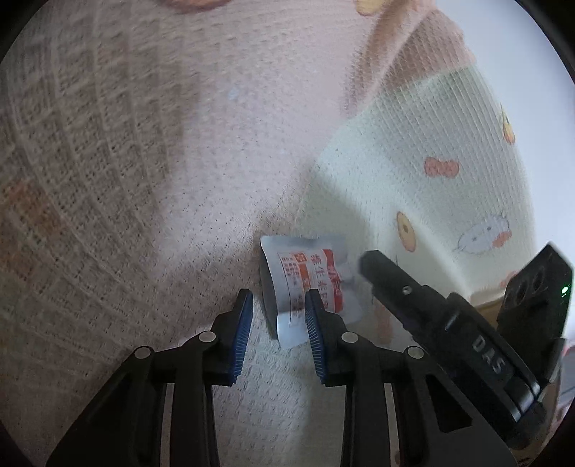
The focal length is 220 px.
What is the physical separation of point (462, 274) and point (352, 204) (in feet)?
1.12

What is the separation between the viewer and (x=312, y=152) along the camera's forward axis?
20.1 centimetres

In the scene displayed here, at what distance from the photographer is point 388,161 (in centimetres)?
28.4

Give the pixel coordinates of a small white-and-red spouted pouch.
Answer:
(305, 277)

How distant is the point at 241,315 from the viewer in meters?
0.09

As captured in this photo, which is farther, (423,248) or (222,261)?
(423,248)

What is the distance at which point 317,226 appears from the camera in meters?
0.18

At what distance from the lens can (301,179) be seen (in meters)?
0.18

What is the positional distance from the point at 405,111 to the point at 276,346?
0.31 meters

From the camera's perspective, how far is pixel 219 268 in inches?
4.63

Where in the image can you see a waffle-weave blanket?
[143, 162]

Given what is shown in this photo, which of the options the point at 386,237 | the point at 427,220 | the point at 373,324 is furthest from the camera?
the point at 427,220

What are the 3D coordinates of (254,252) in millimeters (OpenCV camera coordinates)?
(-18, 6, 136)

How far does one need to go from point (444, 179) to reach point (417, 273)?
6.08 inches

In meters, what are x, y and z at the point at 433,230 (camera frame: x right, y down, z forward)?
(0.273, -0.021, 0.336)

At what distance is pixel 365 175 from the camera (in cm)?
26.0

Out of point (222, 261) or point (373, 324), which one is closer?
point (222, 261)

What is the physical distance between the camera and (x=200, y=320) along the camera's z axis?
0.10m
